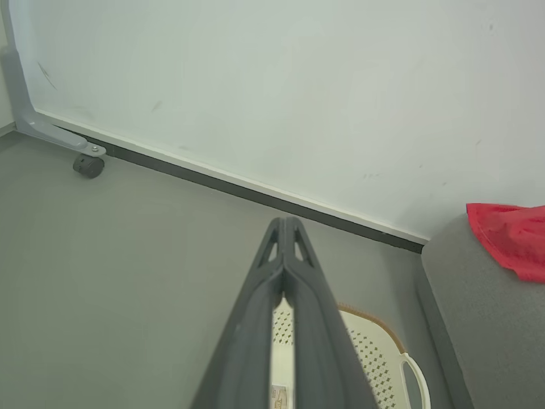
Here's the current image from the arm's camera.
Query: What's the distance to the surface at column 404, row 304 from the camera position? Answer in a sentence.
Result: From where the picture was taken, the surface at column 404, row 304 is about 71.1 cm away.
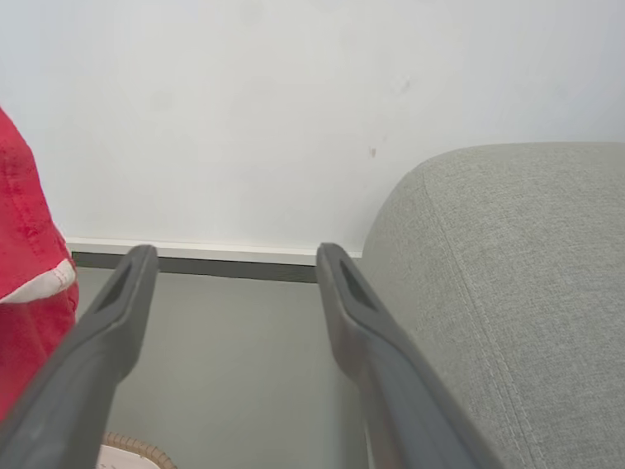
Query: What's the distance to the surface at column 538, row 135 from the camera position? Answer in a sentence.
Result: From where the picture was taken, the surface at column 538, row 135 is about 54.9 cm away.
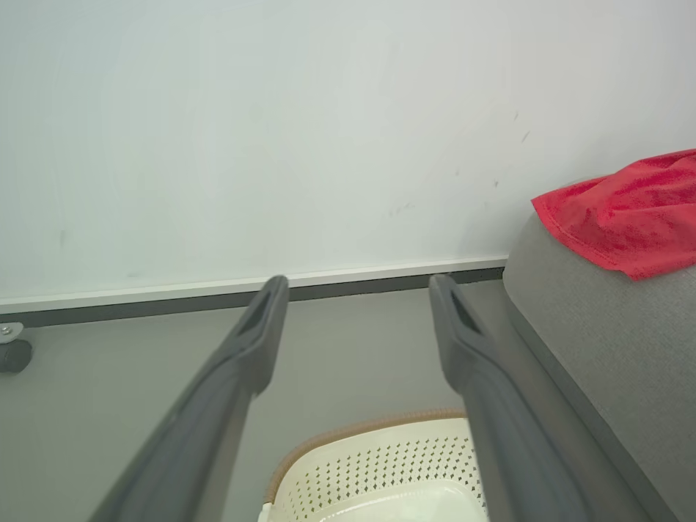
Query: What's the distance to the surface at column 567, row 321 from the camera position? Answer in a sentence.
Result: From where the picture was taken, the surface at column 567, row 321 is about 51.3 cm away.
